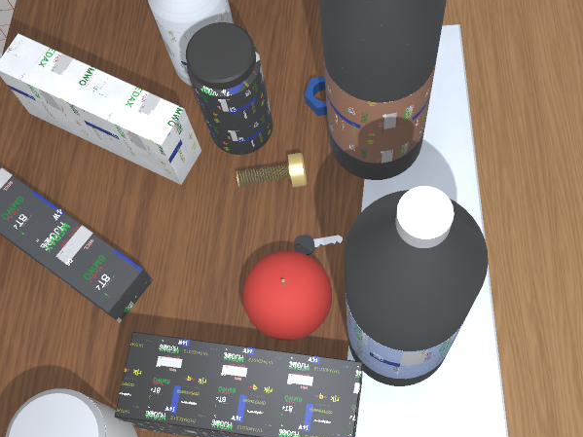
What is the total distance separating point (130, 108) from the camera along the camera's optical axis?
736 millimetres

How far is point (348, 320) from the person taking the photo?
63.8 centimetres

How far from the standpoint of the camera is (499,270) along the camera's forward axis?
1.623m

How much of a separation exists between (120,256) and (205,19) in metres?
0.215

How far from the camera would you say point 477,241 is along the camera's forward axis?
0.511 meters

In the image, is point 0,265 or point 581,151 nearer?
point 0,265

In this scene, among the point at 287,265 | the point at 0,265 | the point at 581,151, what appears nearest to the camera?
the point at 287,265

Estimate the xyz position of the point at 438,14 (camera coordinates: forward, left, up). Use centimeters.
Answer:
(57.8, -9.9, 13.8)

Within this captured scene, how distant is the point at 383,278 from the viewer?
19.50 inches

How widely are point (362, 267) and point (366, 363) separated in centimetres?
20.1

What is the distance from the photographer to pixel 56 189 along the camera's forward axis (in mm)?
814

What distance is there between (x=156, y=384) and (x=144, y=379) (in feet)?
0.033

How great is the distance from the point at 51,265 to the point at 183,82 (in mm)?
223

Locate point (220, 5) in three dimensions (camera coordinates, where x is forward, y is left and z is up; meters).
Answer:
(0.739, 0.061, 0.183)

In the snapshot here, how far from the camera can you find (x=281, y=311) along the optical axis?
693 mm

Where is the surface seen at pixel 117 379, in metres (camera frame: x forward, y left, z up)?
(0.749, 0.150, -0.139)

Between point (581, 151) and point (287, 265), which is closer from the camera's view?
point (287, 265)

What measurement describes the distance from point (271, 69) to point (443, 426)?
37.3 centimetres

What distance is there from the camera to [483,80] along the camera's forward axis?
1.760 meters

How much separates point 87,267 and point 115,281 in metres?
0.029

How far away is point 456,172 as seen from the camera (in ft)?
2.598

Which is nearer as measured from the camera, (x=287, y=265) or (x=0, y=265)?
(x=287, y=265)

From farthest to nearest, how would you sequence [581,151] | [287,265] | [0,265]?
[581,151]
[0,265]
[287,265]
